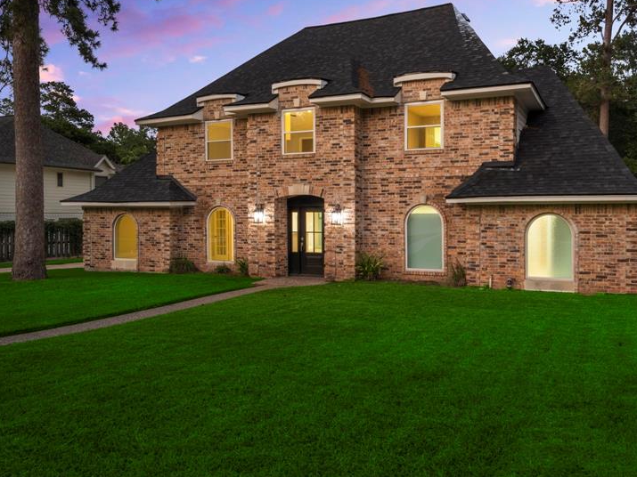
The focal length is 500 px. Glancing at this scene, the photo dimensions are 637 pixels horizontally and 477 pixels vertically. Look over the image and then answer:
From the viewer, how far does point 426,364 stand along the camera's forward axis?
6.31 meters

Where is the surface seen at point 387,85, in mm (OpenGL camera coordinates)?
(2179, 4818, -15413)

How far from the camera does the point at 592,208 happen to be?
12060 millimetres

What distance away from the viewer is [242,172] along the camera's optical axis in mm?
17783

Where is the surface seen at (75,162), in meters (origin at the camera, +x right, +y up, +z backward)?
(-14.21, 4.54, -30.90)

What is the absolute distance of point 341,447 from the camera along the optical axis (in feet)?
13.4

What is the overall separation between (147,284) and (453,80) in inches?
420

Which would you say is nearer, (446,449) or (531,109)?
(446,449)

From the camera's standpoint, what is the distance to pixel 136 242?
1929cm

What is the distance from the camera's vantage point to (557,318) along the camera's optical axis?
9.07 metres

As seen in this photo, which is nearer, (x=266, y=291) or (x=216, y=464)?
(x=216, y=464)

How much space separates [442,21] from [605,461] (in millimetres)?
16909

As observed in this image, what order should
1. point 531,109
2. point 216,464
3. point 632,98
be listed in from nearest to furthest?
point 216,464
point 531,109
point 632,98

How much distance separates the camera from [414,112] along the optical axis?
14.9m

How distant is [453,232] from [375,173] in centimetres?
308

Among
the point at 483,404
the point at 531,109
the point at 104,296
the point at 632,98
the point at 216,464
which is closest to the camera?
the point at 216,464

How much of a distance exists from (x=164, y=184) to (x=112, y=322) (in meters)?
9.99

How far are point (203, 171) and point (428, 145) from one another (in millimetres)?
8339

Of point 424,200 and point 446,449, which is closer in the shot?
point 446,449

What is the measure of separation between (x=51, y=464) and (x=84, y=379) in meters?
2.19

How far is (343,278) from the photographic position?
15364 mm

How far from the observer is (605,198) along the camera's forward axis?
453 inches

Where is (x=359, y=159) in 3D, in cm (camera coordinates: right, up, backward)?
(131, 247, -1545)
